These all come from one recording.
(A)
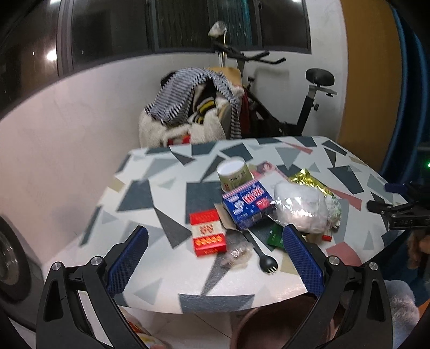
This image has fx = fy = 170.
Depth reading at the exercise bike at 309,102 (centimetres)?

88.6 centimeters

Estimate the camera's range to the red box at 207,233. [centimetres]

28.9 centimeters

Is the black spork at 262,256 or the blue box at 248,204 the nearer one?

the black spork

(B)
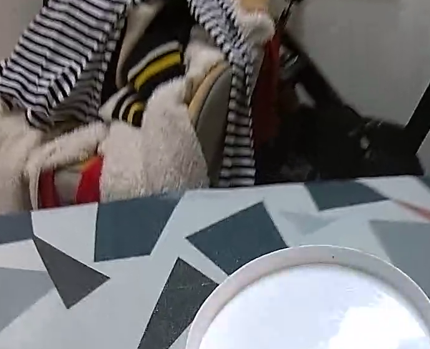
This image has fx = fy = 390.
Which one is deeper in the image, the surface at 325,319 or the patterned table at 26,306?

the patterned table at 26,306

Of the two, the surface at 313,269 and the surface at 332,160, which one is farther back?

the surface at 332,160

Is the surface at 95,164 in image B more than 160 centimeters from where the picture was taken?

no

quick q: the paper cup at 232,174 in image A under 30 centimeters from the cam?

no

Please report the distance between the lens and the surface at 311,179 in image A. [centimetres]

36.4 centimeters

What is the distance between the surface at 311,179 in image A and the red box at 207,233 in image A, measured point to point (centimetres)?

28.2 centimeters

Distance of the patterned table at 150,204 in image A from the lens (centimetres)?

39.4 centimeters

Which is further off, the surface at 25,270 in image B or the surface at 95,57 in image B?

the surface at 95,57 in image B

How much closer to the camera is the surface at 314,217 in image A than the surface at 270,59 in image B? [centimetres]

60.6 centimeters

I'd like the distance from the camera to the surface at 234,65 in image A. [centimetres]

135.3 centimeters

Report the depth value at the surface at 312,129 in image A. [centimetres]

117.9 centimeters

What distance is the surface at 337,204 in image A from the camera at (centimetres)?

27.2 centimeters

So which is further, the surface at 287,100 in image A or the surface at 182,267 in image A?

the surface at 287,100 in image A

